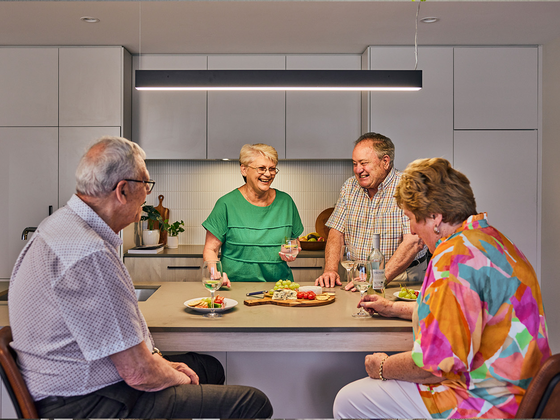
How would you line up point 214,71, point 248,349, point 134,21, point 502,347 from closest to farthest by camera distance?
point 502,347, point 248,349, point 214,71, point 134,21

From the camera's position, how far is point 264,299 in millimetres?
2030

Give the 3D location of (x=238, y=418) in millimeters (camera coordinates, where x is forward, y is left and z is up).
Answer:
(1539, 135, -688)

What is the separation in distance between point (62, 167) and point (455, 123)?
3.21m

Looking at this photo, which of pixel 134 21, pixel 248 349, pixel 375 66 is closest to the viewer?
pixel 248 349

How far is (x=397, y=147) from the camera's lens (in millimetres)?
3767

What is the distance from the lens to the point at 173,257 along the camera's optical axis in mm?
3874

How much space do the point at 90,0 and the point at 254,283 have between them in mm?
1960

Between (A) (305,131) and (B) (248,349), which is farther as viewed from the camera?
(A) (305,131)

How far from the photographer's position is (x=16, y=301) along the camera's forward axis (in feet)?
4.35

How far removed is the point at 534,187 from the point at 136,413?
11.7 feet

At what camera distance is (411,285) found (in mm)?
2357

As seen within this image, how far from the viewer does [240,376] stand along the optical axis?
2.08 metres

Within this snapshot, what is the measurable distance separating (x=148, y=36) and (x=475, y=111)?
104 inches

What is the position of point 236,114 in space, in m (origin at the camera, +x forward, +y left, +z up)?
(3.97, 0.37, 0.81)

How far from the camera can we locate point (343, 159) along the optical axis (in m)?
4.12

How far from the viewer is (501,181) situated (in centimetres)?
380

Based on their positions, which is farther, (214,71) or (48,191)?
(48,191)

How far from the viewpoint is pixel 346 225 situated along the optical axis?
269cm

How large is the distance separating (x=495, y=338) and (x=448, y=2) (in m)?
2.29

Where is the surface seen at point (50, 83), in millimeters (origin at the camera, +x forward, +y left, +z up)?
(3789, 1854, 1023)

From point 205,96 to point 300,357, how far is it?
8.49 ft

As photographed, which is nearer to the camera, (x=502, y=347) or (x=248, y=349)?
(x=502, y=347)
